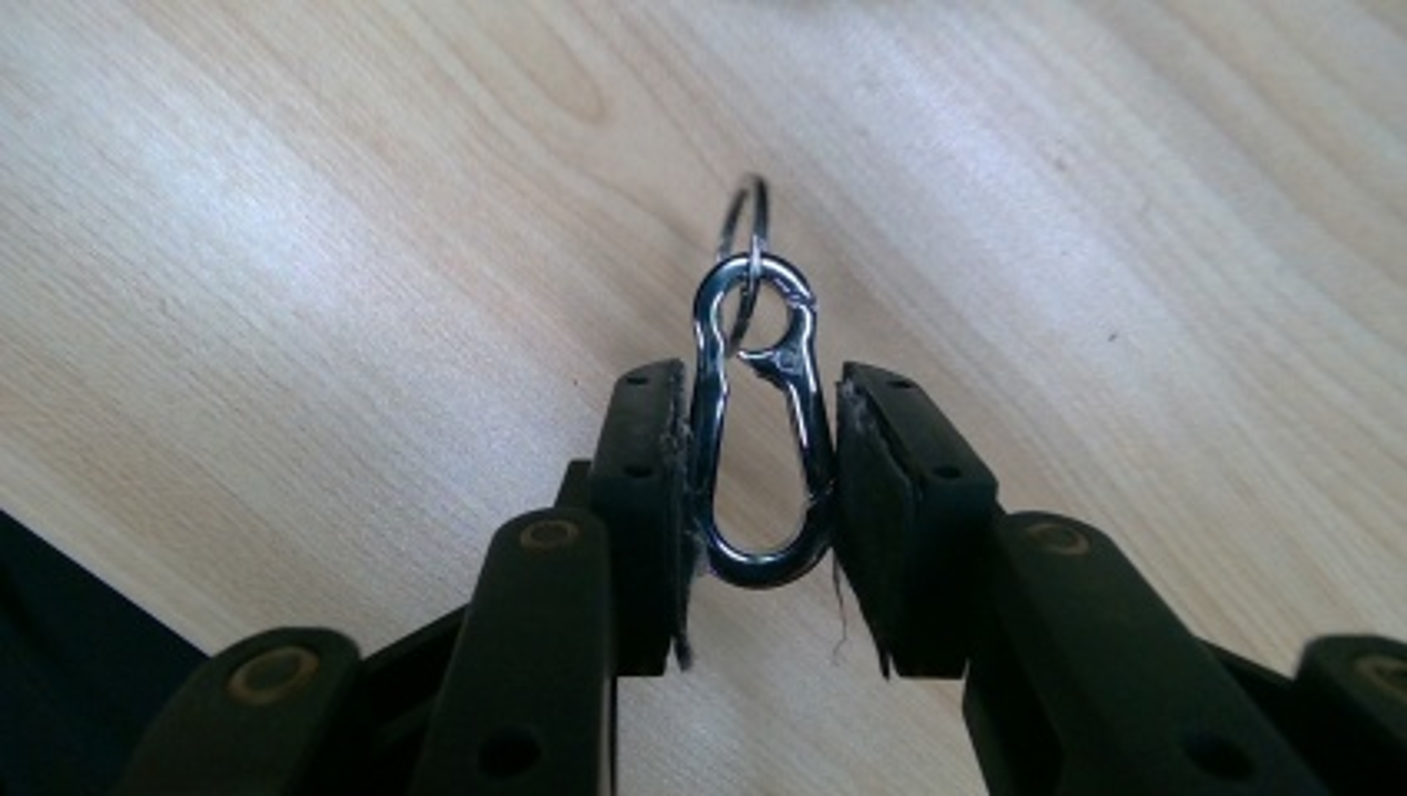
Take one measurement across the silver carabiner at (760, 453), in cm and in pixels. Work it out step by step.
True size ≈ 4.9 cm
Opposite edges: (754, 586), (771, 258)
Apparent size = √((771 − 754)² + (586 − 258)²) = 328 px
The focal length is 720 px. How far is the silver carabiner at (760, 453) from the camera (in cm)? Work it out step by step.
Distance = focal length × true size ÷ apparent size = 720 × 4.9 ÷ 328 = 10.8 cm
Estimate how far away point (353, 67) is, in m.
0.133
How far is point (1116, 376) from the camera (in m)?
0.151
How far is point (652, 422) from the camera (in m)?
0.089
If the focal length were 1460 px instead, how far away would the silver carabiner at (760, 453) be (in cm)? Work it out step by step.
Distance = focal length × true size ÷ apparent size = 1460 × 4.9 ÷ 328 = 21.8 cm
